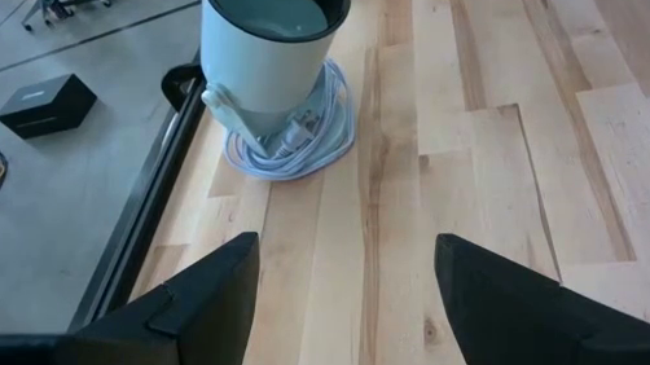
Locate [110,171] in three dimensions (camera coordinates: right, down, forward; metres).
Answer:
(-1.124, -0.058, 2.147)

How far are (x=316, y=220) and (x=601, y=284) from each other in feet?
0.694

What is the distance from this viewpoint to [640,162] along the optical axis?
30.4 centimetres

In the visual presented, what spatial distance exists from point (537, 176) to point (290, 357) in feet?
0.755

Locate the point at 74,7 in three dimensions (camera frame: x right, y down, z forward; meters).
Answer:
(-2.385, -1.670, 3.842)

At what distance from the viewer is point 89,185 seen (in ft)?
6.989

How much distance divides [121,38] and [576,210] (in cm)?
352.8

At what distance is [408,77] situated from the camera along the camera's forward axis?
0.442 meters

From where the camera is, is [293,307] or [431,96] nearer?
[293,307]

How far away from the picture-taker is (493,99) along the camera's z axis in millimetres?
384

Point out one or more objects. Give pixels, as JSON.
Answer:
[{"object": "white cylindrical cup", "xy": [273, 29]}]

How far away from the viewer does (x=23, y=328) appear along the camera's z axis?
1674 millimetres

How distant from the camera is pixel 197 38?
8.935 ft

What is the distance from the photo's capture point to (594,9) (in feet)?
1.335

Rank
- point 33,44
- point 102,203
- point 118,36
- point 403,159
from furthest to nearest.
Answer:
point 33,44, point 118,36, point 102,203, point 403,159

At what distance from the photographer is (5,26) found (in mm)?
4106

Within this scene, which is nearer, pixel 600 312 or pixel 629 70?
pixel 600 312

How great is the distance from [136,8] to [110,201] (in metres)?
2.149
